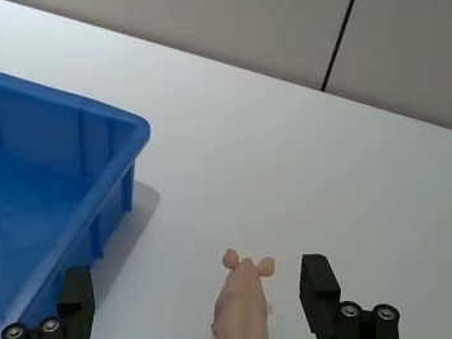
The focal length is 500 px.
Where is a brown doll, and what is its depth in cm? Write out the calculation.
Position in the image: (241, 310)
Edges: (215, 312), (267, 315)
Size in the image = sqrt((267 - 215)^2 + (315 - 312)^2) = 52 px
Physical size ≈ 2.8 cm
Distance from the camera = focal length * physical size / size in the image = 500 * 2.8 / 52 = 26.9 cm
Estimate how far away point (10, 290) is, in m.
0.312
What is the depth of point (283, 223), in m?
0.384
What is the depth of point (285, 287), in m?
0.339
